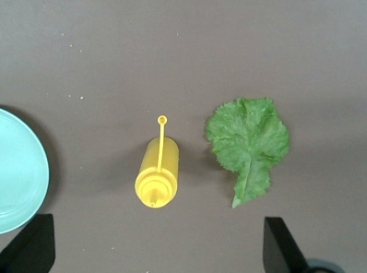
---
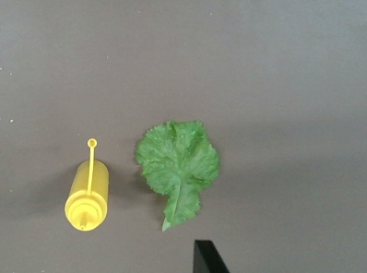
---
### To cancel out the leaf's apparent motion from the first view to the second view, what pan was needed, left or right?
Left

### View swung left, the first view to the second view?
No

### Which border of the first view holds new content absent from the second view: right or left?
Left

